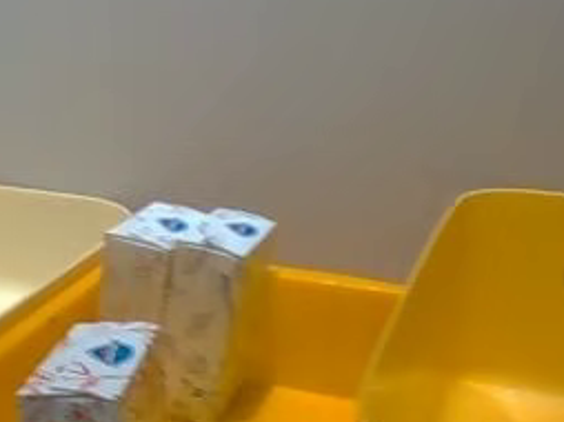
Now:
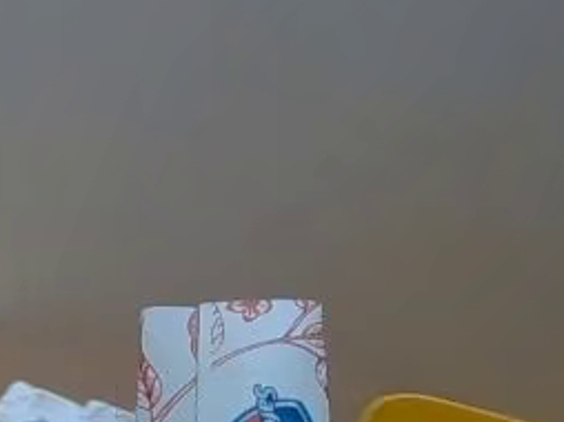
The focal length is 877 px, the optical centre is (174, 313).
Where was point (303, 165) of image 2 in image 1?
out of view
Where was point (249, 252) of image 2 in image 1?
[342, 85]
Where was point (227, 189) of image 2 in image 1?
[317, 31]
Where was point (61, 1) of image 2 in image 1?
out of view
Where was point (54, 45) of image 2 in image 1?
out of view
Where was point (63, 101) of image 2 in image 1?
out of view
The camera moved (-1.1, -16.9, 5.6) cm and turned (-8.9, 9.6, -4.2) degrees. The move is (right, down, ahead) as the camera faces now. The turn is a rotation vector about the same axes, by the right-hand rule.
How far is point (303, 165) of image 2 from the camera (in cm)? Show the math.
In image 1: out of view, so can't triangulate
Depth ≈ 38.8 cm
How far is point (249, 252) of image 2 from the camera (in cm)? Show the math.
In image 1: (342, 85)
Lens distortion: small
With the camera's turn undone = (342, 85) rotated by (8.9, -9.6, 4.2) degrees = (220, -53)
Disparity in y = -53 - 252 = -305 px
Pixels from centre = -53 - 313 = -366 px
Depth = (focal length * move down - pixels from centre * move ahead) / disparity = (877 * (-16.9) - (-366) * 5.6) / (-305) = (-14821.3 - (-2049.6)) / (-305) = -12771.7 / (-305) = 41.9 cm
